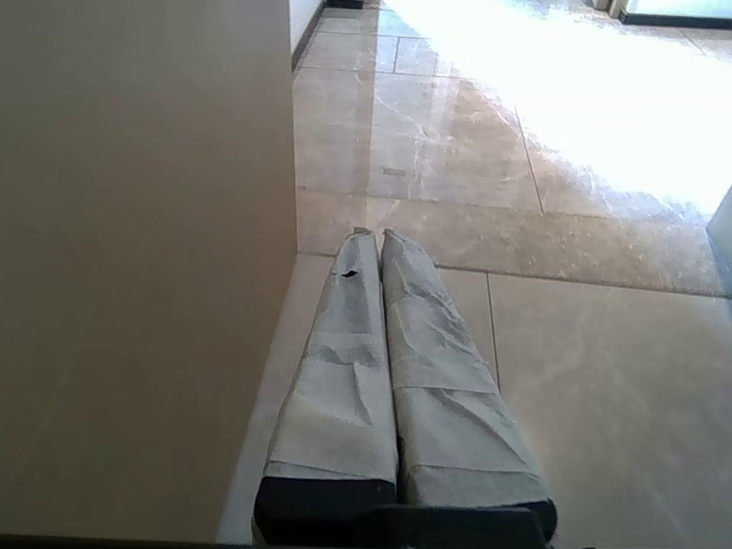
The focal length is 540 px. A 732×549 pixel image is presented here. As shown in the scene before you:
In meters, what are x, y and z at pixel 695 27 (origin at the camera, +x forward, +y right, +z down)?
(2.514, 1.458, -1.097)

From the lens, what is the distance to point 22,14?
253mm

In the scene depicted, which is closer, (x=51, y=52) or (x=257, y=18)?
(x=51, y=52)

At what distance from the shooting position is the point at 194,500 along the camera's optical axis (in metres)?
0.600

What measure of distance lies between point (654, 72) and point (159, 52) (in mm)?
2165

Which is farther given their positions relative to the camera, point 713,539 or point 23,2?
point 713,539

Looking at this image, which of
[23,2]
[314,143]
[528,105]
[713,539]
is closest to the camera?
[23,2]

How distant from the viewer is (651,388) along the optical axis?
0.965 m

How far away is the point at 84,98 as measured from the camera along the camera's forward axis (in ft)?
1.029

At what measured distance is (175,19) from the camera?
432mm

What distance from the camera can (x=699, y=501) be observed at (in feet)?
2.667

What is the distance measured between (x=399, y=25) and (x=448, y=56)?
41.2cm

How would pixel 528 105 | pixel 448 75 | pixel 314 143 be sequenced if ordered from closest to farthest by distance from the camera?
pixel 314 143
pixel 528 105
pixel 448 75

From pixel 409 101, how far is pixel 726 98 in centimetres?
109.8

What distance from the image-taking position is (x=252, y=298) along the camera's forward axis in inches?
31.56

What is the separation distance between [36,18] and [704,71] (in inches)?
95.80

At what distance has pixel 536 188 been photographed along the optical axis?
143.2cm

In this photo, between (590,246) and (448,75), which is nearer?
(590,246)

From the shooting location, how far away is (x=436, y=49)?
2.185 meters

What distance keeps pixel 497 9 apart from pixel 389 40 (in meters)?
0.720

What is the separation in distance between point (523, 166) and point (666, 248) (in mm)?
418

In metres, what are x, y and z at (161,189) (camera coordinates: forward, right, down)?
(0.437, -0.170, -0.070)

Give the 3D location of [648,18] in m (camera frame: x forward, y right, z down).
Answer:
(2.529, 1.261, -1.152)
